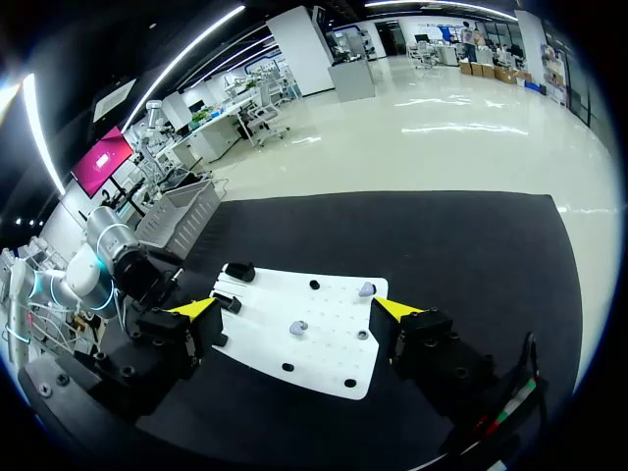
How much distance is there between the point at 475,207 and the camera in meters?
0.262

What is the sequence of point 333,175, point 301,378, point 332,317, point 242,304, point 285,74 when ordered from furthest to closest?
1. point 285,74
2. point 333,175
3. point 242,304
4. point 332,317
5. point 301,378

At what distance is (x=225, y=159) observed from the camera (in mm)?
3490

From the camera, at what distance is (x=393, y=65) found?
4.402m

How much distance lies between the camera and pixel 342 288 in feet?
0.883

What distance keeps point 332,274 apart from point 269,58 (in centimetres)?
671.4

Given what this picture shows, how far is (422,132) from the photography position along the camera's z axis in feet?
5.890

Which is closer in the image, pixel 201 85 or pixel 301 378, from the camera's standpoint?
pixel 301 378

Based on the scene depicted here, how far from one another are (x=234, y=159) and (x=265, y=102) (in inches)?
43.30

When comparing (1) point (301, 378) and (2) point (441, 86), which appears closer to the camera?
(1) point (301, 378)

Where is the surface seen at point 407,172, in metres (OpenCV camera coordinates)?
(0.860, -0.464, 1.495)

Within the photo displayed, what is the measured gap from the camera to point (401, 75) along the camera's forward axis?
3.623 meters

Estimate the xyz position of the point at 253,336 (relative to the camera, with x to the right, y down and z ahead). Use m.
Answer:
(-0.070, 0.155, 0.267)

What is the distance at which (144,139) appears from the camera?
2072mm

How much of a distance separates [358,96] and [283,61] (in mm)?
3230

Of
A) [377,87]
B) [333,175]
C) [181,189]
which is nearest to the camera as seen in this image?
[181,189]

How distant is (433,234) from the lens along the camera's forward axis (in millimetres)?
270

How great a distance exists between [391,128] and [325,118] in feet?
4.243

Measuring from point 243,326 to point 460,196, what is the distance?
424 mm

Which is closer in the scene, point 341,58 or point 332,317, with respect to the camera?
point 332,317

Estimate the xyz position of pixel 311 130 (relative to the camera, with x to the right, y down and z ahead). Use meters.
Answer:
(0.138, -1.461, 2.818)

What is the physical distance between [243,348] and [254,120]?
3.352 meters

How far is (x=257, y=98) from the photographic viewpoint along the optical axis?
3189 mm
